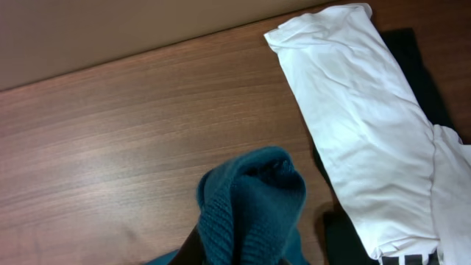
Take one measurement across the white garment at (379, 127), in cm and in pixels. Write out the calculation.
Physical span ≈ 16.5 cm
Opposite edges: (320, 154), (420, 109)
Span in pixels = √((420 - 320)² + (154 - 109)²) = 110 px
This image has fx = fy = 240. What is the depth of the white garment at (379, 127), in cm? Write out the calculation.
Depth = focal length · physical span / span in pixels = 240 · 16.5 / 110 = 36.0 cm
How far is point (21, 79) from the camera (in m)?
0.46
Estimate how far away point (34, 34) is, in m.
0.35
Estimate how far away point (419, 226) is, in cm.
33.1
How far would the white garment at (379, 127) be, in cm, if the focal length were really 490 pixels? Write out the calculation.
Depth = focal length · physical span / span in pixels = 490 · 16.5 / 110 = 73.5 cm
